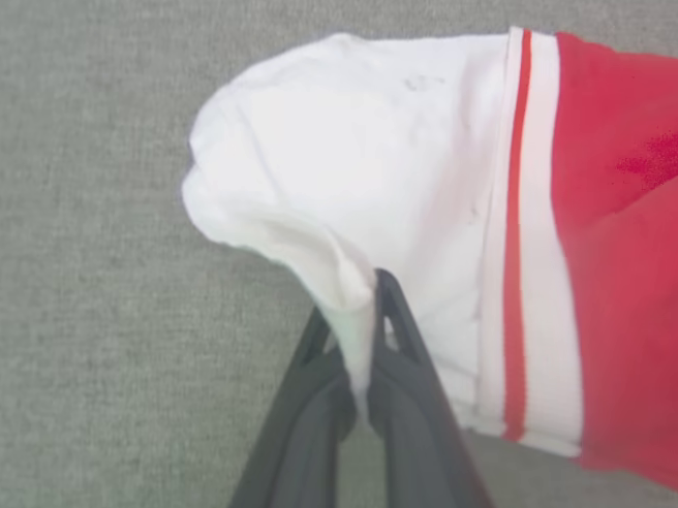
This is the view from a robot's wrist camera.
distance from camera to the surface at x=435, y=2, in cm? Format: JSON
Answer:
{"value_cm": 19.8}
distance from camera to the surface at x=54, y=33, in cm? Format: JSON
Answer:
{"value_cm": 19.2}
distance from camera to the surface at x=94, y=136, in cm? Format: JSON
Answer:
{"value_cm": 17.5}
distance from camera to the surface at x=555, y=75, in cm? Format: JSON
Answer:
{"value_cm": 17.0}
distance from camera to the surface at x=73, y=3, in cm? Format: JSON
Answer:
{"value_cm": 19.7}
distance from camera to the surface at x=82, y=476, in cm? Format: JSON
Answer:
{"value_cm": 14.4}
